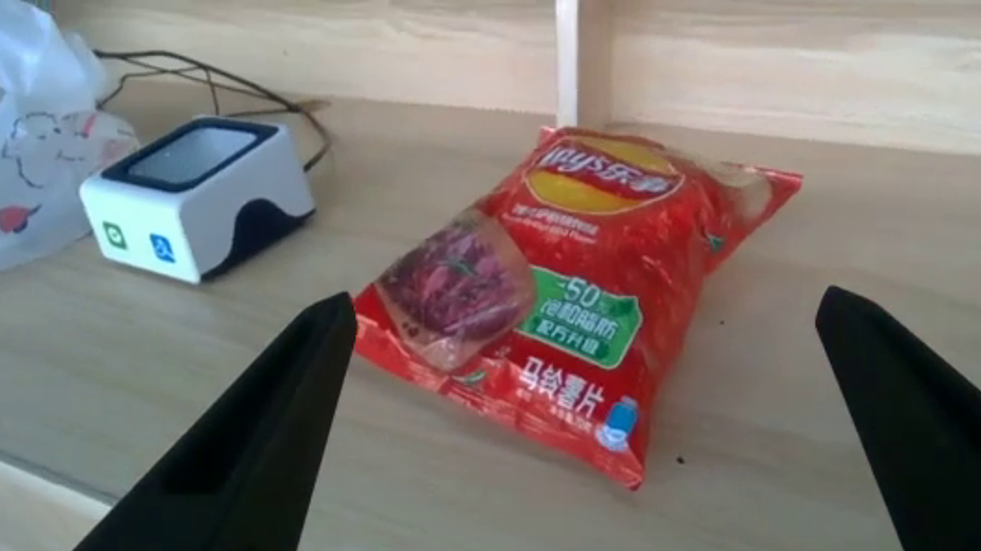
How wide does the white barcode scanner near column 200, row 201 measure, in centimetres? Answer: Approximately 14.7 cm.
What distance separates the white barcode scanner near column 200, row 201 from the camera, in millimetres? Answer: The white barcode scanner near column 200, row 201 sits about 377 mm away.
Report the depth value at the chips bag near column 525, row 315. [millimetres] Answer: 272 mm, roughly.
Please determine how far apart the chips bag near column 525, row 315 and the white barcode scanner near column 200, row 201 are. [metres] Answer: About 0.244 m.
